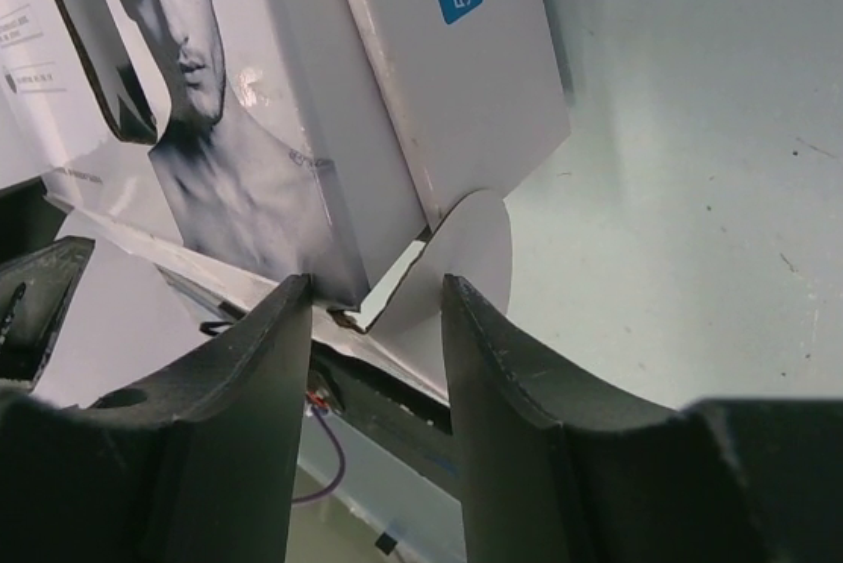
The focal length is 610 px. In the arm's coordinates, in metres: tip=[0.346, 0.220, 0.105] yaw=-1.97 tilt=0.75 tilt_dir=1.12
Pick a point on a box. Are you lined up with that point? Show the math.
Box: pixel (390, 11)
Where the gripper would land if lowered vertically: (579, 102)
Error right in the picture ≈ -0.013 m
Error up in the picture ≈ 0.060 m
Picture right, in the arm's axes = (cos(yaw), sin(yaw)) = (cos(-1.97), sin(-1.97)) = (-0.389, -0.921)
Picture up, in the arm's axes = (-sin(yaw), cos(yaw)) = (0.921, -0.389)
Move = error right × picture right + error up × picture up = -0.013 × (-0.389, -0.921) + 0.060 × (0.921, -0.389) = (0.060, -0.011) m
Goal = tip + move = (0.346, 0.220) + (0.060, -0.011) = (0.406, 0.209) m
Length of the move = √(0.060² + (-0.011)²) = 0.061 m
Lined up (within 0.02 m)? 0.061 ≥ 0.02, so no
